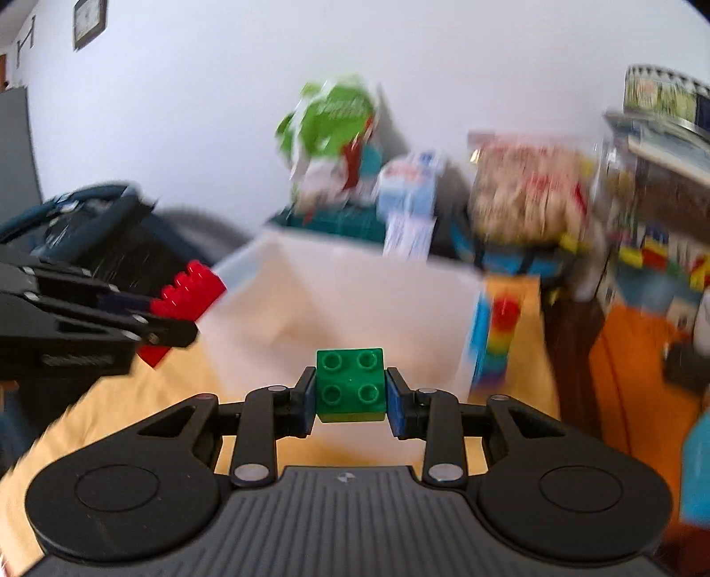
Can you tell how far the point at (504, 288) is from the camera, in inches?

It's about 19.5 inches away.

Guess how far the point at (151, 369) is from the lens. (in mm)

I'd say 384 millimeters.

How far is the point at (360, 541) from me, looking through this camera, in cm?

Maybe 4.1 centimeters.

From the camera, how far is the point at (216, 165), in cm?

Somewhere near 83.9 centimeters.

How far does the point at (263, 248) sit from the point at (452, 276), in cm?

About 22.4 centimeters.

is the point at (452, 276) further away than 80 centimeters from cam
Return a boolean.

False

